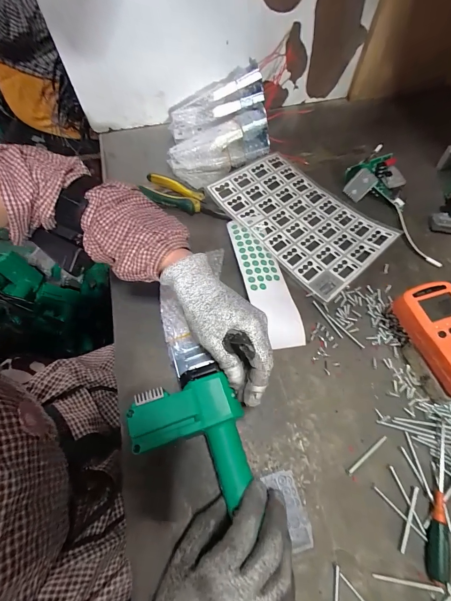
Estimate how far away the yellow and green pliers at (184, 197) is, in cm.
46.8
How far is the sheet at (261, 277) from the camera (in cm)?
40.6
